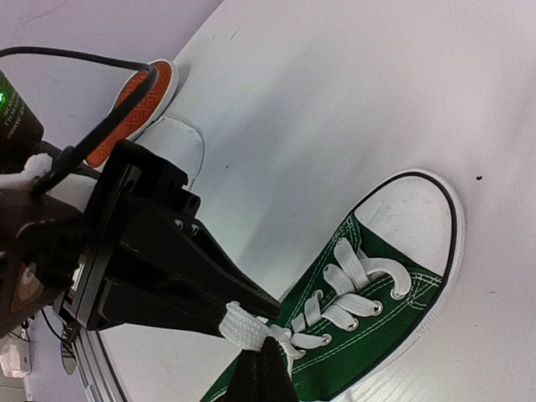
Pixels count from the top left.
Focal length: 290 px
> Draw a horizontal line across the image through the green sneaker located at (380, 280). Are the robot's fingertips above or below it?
Below.
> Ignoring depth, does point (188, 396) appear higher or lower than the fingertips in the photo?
Lower.
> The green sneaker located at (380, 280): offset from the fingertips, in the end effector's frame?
66 mm to the right / 22 mm down / 56 mm forward.
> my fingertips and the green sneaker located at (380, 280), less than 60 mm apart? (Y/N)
N.
